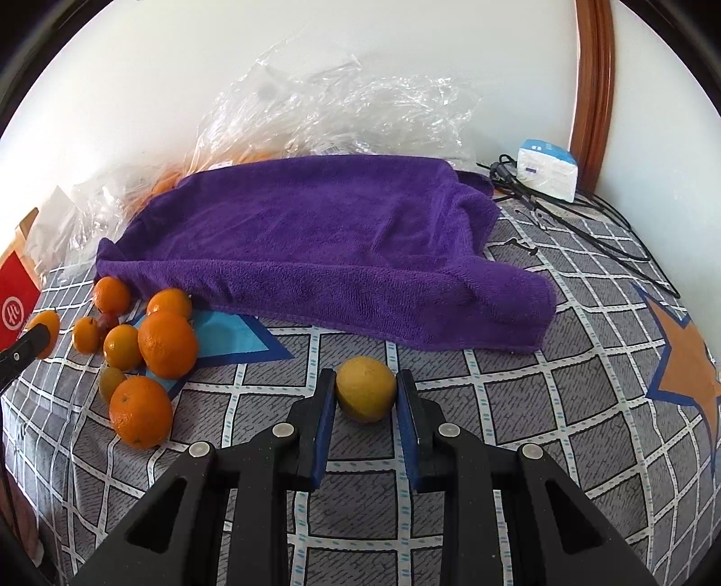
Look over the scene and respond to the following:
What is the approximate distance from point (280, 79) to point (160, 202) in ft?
0.813

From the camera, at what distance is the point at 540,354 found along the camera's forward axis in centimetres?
13.6

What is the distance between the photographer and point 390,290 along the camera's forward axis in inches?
5.38

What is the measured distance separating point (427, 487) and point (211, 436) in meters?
0.110

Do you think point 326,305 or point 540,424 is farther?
point 326,305

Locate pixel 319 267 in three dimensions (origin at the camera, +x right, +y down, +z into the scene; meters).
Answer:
(-0.024, -0.020, 0.142)

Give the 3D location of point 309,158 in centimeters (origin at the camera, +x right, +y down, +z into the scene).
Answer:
(-6.5, -17.3, 28.7)

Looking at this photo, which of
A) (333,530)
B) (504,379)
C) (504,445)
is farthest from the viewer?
(504,379)

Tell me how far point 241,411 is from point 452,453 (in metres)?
0.106

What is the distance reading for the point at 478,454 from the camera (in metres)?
0.063

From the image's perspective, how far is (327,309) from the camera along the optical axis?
0.498ft

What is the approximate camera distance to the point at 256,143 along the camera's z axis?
34.3 cm

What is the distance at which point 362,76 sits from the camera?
306 mm

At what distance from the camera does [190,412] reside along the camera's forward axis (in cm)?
12.4

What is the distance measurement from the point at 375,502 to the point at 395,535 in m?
0.018

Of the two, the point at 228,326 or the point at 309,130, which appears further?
the point at 309,130

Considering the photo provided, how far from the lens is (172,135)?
0.353 meters
